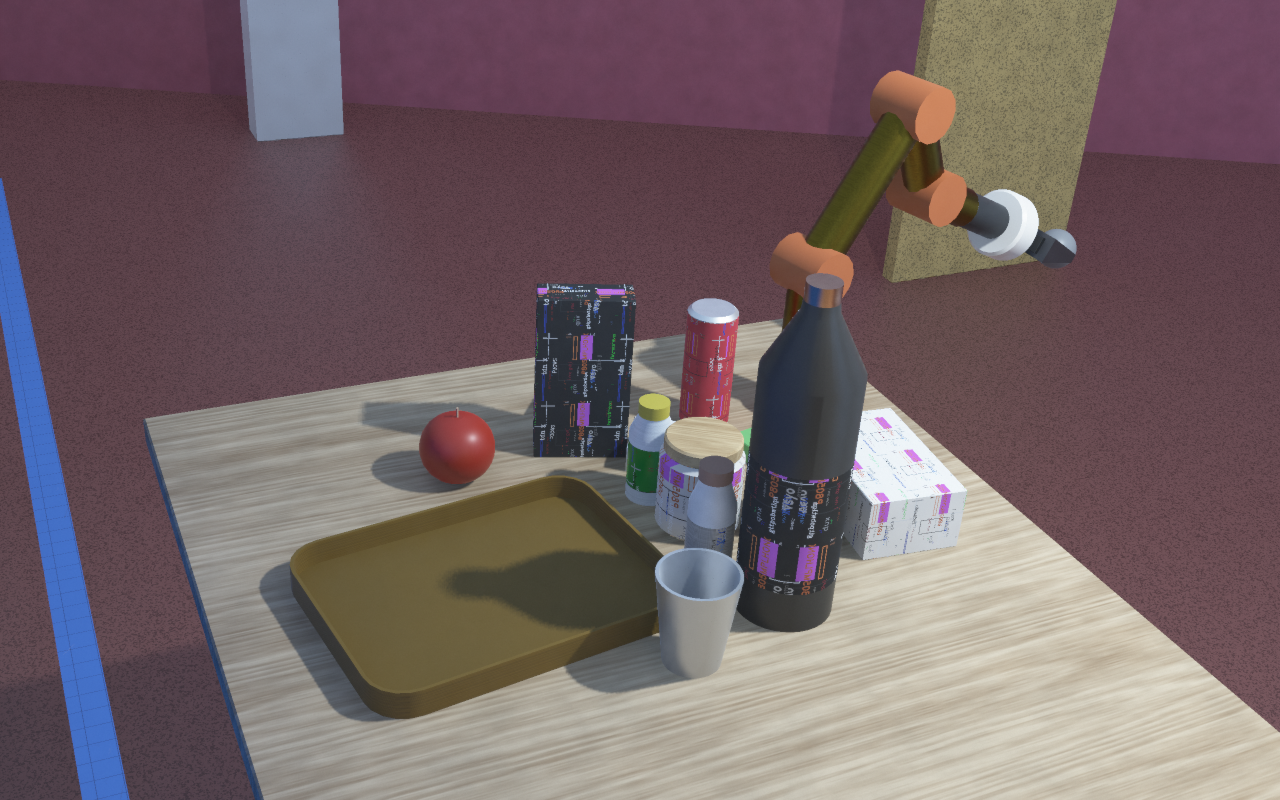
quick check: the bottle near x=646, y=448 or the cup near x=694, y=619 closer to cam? the cup
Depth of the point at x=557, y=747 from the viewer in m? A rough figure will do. Depth: 1.1 metres.
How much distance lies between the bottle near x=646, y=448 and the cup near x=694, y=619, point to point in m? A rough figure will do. Somewhere around 0.3 metres.
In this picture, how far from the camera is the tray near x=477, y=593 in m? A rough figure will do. 1.3 metres from the camera.
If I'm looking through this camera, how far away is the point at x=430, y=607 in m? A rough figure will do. 1.2 metres.
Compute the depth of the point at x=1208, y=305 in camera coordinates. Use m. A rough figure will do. The point at x=1208, y=305 sits about 3.8 metres away.
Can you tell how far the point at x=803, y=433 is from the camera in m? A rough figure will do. Its depth is about 1.1 metres.
